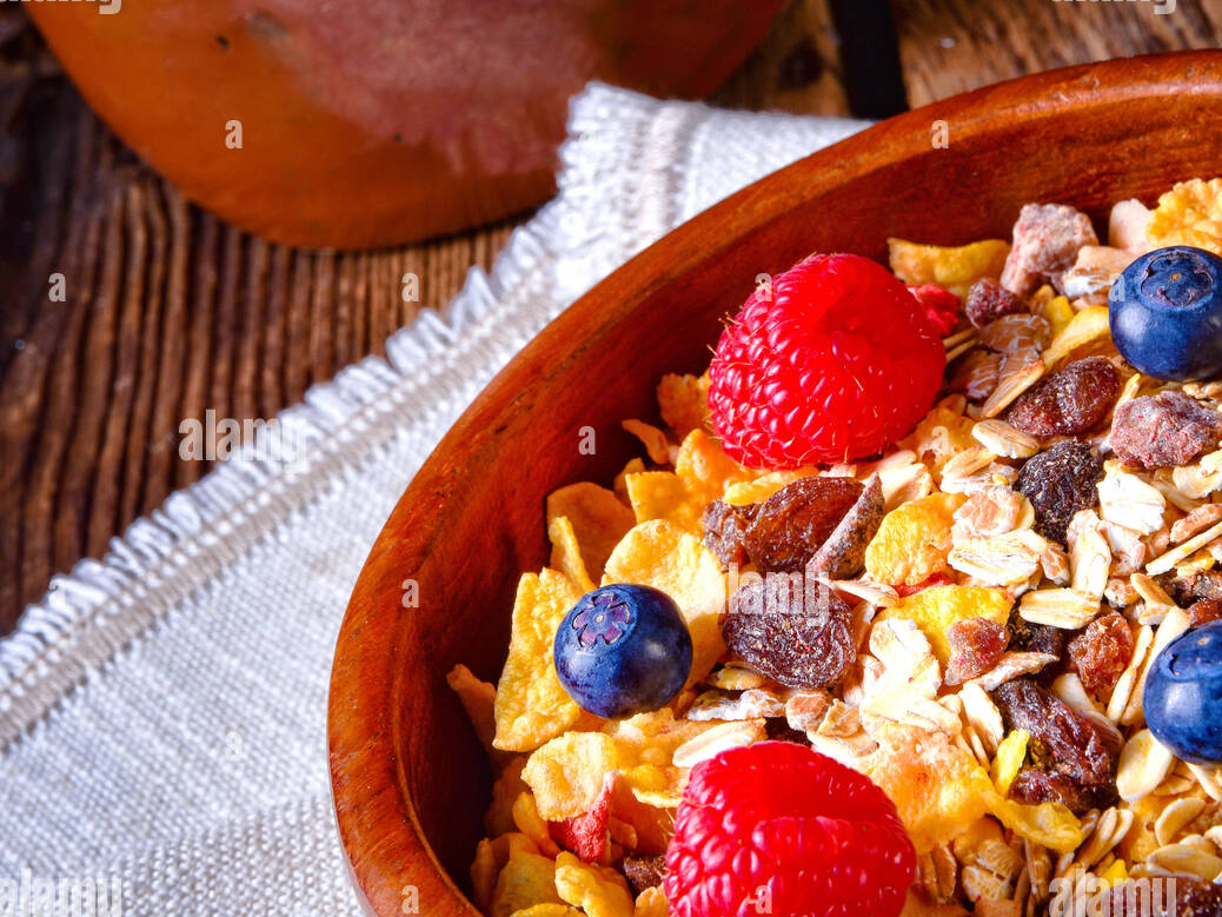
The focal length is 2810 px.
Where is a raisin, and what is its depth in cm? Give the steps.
Pixel: (789, 631)
Endpoints: (730, 603), (851, 658)
Span in the image = √((851 - 730)² + (658 - 603)²) = 133 px
Physical span ≈ 1.2 cm
Depth = focal length · physical span / span in the image = 2810 · 1.2 / 133 = 25.4 cm
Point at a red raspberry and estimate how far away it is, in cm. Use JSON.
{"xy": [779, 879], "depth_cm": 21.5}
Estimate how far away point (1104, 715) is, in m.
0.23
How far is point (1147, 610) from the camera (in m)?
0.23
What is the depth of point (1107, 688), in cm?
23.2
